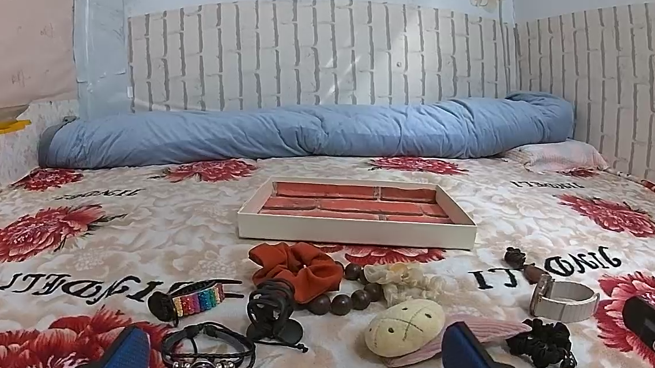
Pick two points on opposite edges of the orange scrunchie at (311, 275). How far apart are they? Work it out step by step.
Physical size ≈ 9.5 cm
Edges: (250, 250), (337, 287)
Size in pixels = √((337 − 250)² + (287 − 250)²) = 95 px
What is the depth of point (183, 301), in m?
0.307
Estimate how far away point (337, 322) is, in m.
0.312
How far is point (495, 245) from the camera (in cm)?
47.1
